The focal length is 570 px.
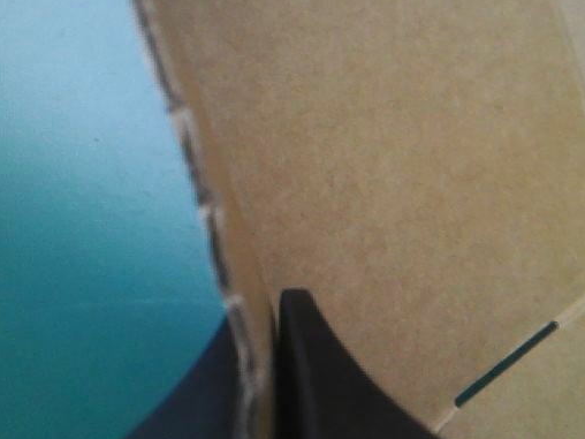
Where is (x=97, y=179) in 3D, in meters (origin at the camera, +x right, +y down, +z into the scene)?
(-0.130, -0.027, 0.373)

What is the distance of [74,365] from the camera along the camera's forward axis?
1.156 ft

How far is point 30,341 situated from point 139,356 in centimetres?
7.8

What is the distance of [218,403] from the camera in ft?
0.25

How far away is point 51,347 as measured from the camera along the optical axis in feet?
1.18

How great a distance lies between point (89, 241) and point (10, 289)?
0.06 m

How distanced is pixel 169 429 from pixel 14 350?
0.34 m

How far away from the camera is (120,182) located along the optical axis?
36.8 centimetres

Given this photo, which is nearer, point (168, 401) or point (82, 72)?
point (168, 401)

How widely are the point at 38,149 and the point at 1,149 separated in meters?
0.03

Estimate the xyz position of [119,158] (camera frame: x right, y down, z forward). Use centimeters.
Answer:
(-11.5, -4.1, 37.2)

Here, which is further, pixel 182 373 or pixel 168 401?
pixel 182 373

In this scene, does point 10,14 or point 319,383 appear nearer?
point 319,383

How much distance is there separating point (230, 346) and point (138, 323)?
27.0cm

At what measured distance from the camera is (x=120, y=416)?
0.34 meters

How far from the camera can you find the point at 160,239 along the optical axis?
353 millimetres

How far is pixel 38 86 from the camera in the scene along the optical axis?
1.313 ft

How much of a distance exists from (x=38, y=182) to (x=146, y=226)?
0.298 ft

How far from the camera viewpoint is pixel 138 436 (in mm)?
70

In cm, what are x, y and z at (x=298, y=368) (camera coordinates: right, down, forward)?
(0.1, 2.2, 8.8)

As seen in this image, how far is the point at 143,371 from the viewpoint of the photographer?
340 millimetres
